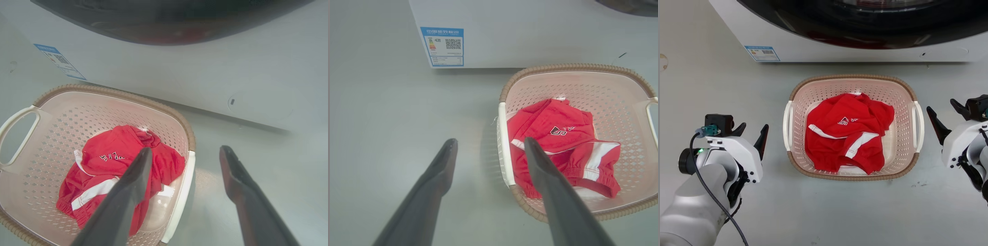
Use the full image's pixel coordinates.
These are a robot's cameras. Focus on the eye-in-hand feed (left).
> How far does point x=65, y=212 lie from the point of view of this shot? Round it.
26 cm
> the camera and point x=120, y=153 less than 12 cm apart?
nope
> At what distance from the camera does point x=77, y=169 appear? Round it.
29 cm
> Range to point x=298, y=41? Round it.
13 cm
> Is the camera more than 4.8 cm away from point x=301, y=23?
yep
